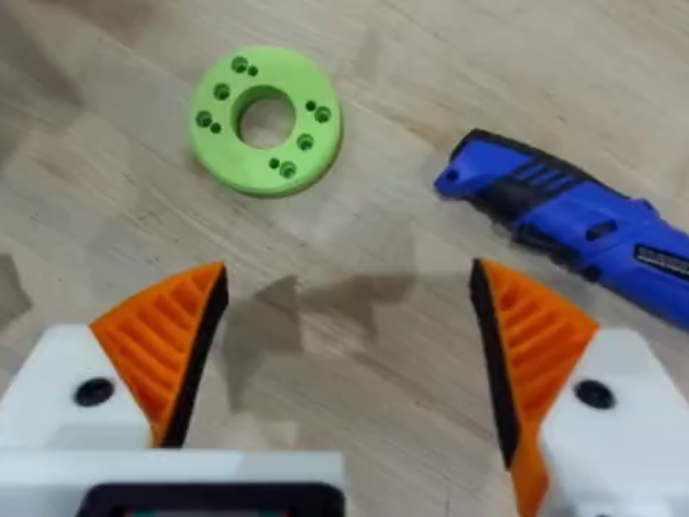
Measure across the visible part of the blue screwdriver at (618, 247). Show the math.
Real span ~ 4.7 cm
Opposite edges: (599, 284), (644, 200)
Span in pixels = sqrt((644 - 599)**2 + (284 - 200)**2) = 95 px
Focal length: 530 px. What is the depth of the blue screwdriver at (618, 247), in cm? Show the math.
Distance = focal length * real span / span in pixels = 530 * 4.7 / 95 = 26.2 cm
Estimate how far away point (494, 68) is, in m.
0.326
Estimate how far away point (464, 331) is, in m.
0.314
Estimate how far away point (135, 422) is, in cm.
11.2
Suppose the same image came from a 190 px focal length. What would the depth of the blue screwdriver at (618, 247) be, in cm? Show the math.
Distance = focal length * real span / span in pixels = 190 * 4.7 / 95 = 9.4 cm
